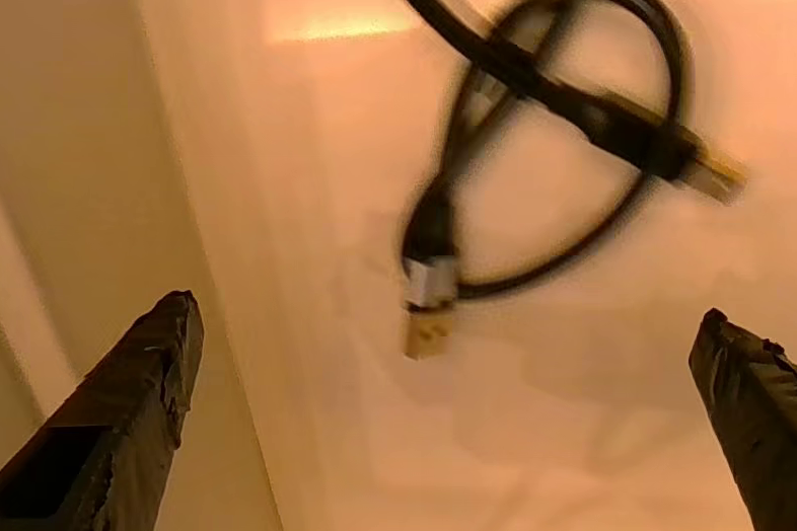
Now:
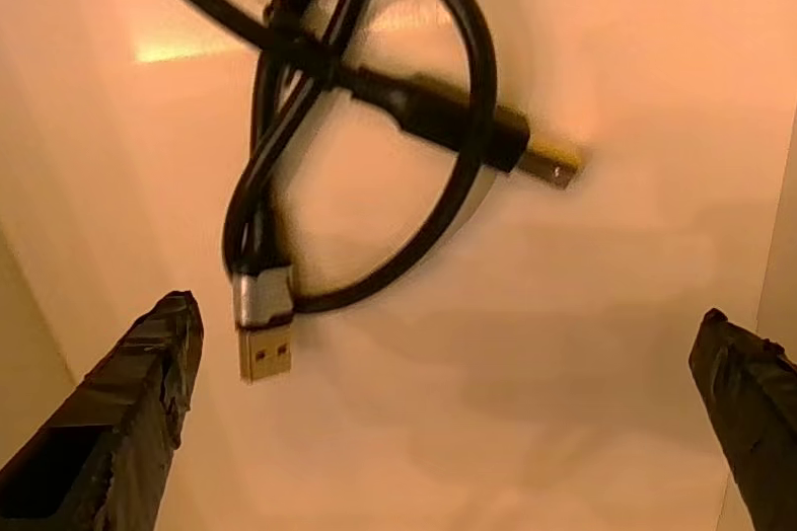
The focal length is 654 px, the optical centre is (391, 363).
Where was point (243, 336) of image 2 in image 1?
[412, 317]
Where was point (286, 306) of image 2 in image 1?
[452, 292]
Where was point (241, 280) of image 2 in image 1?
[414, 266]
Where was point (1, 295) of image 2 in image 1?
[187, 262]
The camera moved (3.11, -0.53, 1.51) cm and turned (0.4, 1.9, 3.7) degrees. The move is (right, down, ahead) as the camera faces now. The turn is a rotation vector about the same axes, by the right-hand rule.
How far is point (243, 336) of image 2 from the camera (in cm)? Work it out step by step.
In image 1: (412, 317)
Lens distortion: small
With the camera's turn undone = (412, 317) rotated by (-0.4, -1.9, -3.7) degrees = (387, 321)
Shift in x = 387 - 243 = 144 px
Pixels from centre = 387 - 391 = -4 px
Depth = (focal length * move right - pixels from centre * move ahead) / shift = (654 * 3.11 - (-4) * 1.51) / 144 = (2033.94 - (-6.04)) / 144 = 2039.98 / 144 = 14.2 cm
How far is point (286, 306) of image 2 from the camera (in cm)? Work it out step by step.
In image 1: (452, 292)
Lens distortion: small
With the camera's turn undone = (452, 292) rotated by (-0.4, -1.9, -3.7) degrees = (426, 294)
Shift in x = 426 - 286 = 140 px
Pixels from centre = 426 - 391 = 35 px
Depth = (focal length * move right - pixels from centre * move ahead) / shift = (654 * 3.11 - 35 * 1.51) / 140 = (2033.94 - 52.85) / 140 = 1981.09 / 140 = 14.2 cm
